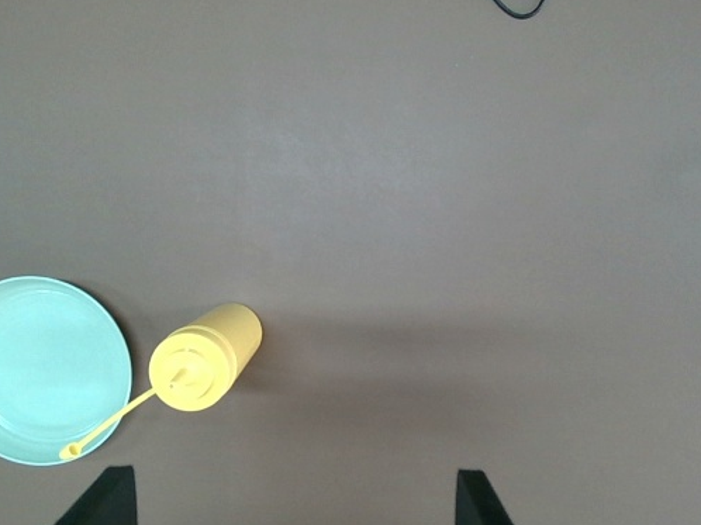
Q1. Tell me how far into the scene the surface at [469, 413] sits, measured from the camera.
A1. Around 57.4 centimetres

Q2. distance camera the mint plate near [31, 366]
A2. Around 56.1 centimetres

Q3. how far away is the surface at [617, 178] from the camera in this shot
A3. Around 56.4 centimetres

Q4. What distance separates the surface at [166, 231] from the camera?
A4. Around 56.1 centimetres

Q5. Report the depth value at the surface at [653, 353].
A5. Around 57.4 centimetres

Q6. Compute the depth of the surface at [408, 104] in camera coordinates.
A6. Around 55.7 centimetres

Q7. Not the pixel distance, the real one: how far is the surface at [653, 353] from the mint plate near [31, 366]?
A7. Around 65.8 centimetres

